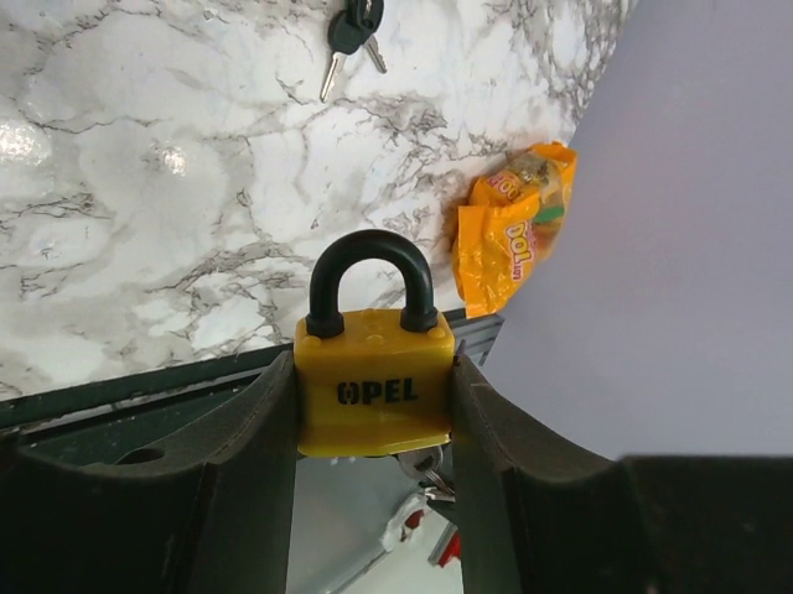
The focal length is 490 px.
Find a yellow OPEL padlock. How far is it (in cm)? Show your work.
Position in the image: (373, 365)
Endpoints: (371, 230), (376, 454)
Apparent span = sqrt((376 - 371)**2 + (454 - 230)**2) = 224 px
Actual span ~ 6.3 cm
Distance = focal length * actual span / apparent span = 490 * 6.3 / 224 = 13.8 cm
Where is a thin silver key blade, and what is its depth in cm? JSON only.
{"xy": [337, 62], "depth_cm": 30.0}
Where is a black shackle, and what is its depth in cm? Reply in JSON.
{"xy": [373, 244], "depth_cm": 12.5}
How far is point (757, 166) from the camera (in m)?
0.565
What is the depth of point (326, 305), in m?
0.129
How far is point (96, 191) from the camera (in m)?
0.235
